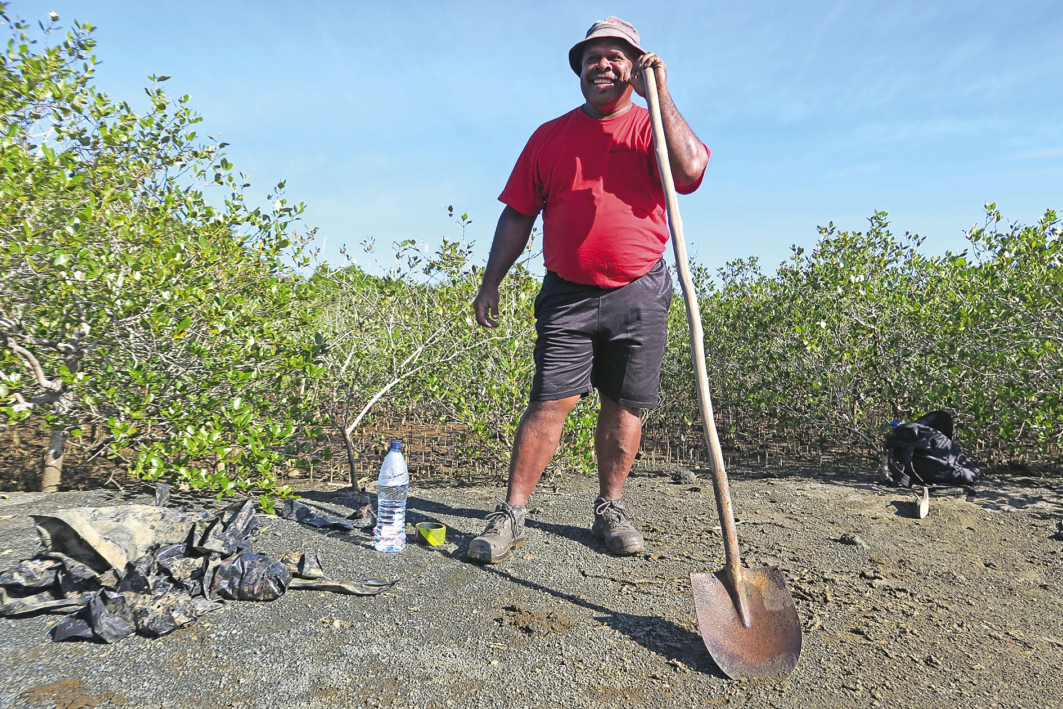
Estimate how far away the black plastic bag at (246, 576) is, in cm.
246.9
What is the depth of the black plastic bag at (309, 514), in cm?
339.3
